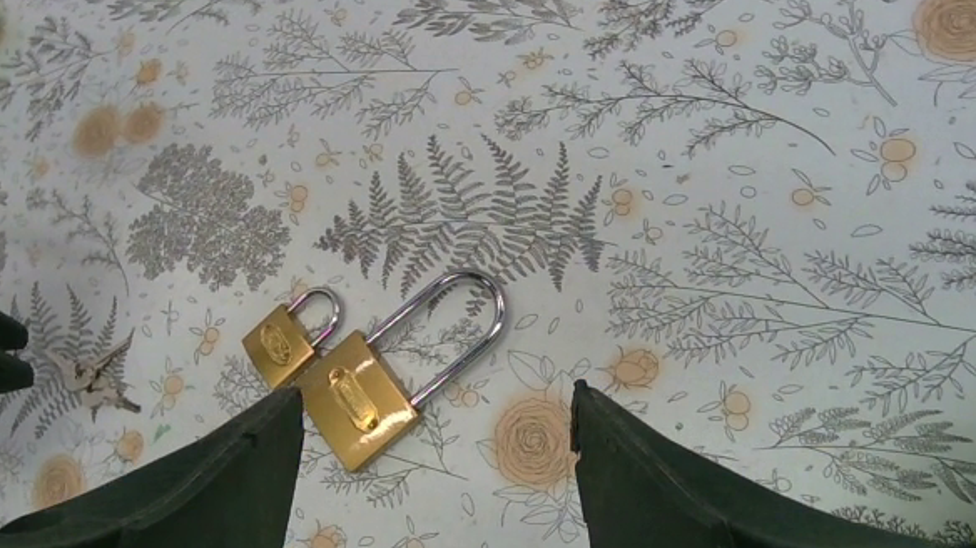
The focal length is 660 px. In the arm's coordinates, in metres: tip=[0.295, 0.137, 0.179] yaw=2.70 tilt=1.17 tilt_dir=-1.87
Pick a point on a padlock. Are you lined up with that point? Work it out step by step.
Padlock: at (358, 405)
Going straight down, the gripper lands at: (559, 450)
Error right in the picture ≈ -0.094 m
Error up in the picture ≈ 0.023 m
Picture right, in the arm's axes = (cos(yaw), sin(yaw)) = (cos(2.70), sin(2.70)) = (-0.904, 0.427)
Picture up, in the arm's axes = (-sin(yaw), cos(yaw)) = (-0.427, -0.904)
Move = error right × picture right + error up × picture up = -0.094 × (-0.904, 0.427) + 0.023 × (-0.427, -0.904) = (0.075, -0.061) m
New position = tip + move = (0.295, 0.137) + (0.075, -0.061) = (0.370, 0.076) m
Length of the move = √(0.075² + (-0.061)²) = 0.097 m
Lined up (within 0.02 m)? 0.097 ≥ 0.02, so no
